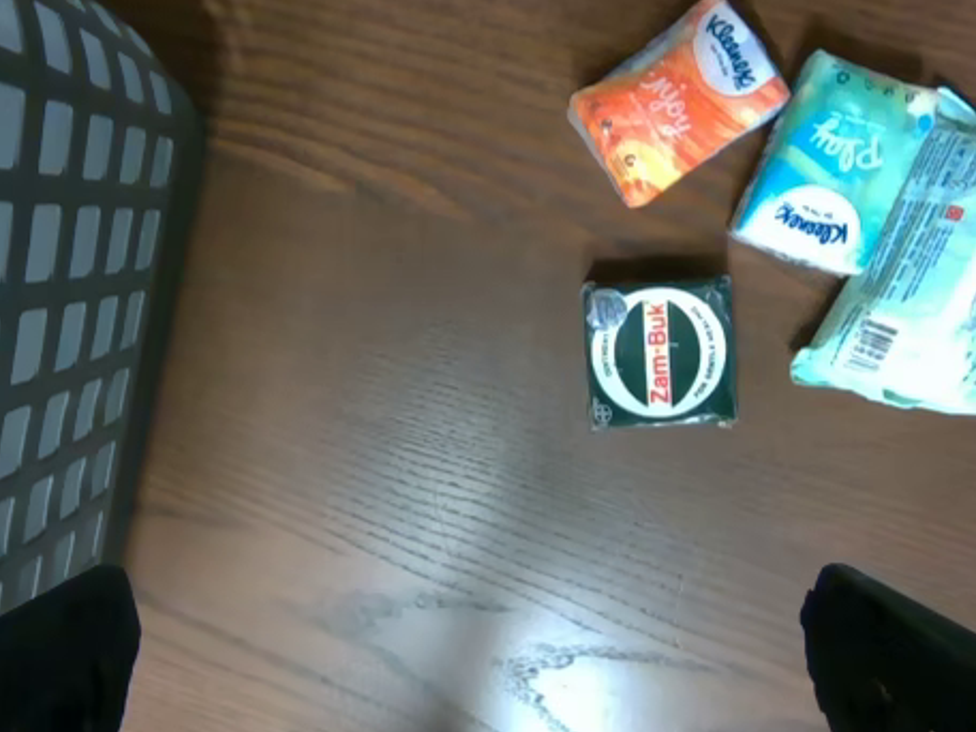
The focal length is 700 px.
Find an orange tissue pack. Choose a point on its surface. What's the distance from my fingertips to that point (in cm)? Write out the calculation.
Where the fingertips would meet: pixel (457, 606), depth ≈ 9.5 cm
Orange tissue pack: pixel (677, 99), depth ≈ 26.9 cm
Ahead = object depth − fingertip depth = 26.9 − 9.5 = 17.4 cm
Right of the fingertips ≈ 8.4 cm
Down from the fingertips ≈ -13.5 cm
Straight-line distance = √(ahead² + right² + down²) = √(17.4² + 8.4² + (-13.5)²) = 23.6 cm
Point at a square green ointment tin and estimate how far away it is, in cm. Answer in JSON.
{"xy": [660, 354], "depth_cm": 29.5}
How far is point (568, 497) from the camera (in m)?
0.337
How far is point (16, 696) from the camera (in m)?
0.072
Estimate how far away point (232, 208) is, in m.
0.344
